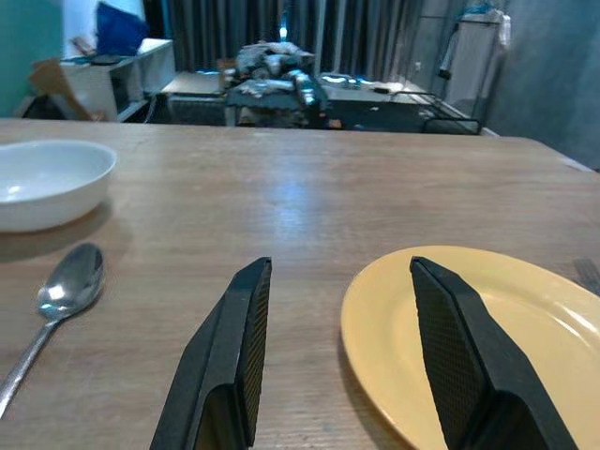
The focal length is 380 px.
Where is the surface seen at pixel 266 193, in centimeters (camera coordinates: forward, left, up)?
(42.3, 3.9, 3.3)

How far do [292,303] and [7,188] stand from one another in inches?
12.69

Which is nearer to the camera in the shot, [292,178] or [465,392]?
[465,392]

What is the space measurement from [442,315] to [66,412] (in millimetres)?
199

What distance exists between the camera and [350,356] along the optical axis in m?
0.219

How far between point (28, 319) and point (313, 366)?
18.6cm

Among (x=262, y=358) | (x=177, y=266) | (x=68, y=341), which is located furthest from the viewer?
(x=177, y=266)

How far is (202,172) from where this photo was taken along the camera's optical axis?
1.540 feet

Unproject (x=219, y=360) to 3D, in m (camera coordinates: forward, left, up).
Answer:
(0.069, 0.015, -0.025)

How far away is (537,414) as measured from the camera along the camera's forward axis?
61mm

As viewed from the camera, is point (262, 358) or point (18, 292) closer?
point (262, 358)

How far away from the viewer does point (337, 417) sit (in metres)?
0.193

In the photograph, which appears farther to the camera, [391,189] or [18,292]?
[391,189]

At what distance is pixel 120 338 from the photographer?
232 millimetres

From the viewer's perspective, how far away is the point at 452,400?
0.079 metres

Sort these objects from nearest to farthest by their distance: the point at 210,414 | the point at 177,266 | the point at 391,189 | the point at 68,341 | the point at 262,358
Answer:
the point at 210,414 < the point at 262,358 < the point at 68,341 < the point at 177,266 < the point at 391,189

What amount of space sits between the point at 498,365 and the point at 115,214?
1.206 feet

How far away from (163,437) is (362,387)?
163 millimetres

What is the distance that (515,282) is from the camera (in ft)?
0.948

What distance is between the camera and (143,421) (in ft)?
0.617

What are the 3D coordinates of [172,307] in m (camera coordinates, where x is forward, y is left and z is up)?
(0.258, 0.089, -0.058)

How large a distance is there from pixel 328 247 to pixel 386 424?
166 mm

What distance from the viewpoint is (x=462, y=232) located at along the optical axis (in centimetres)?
37.4
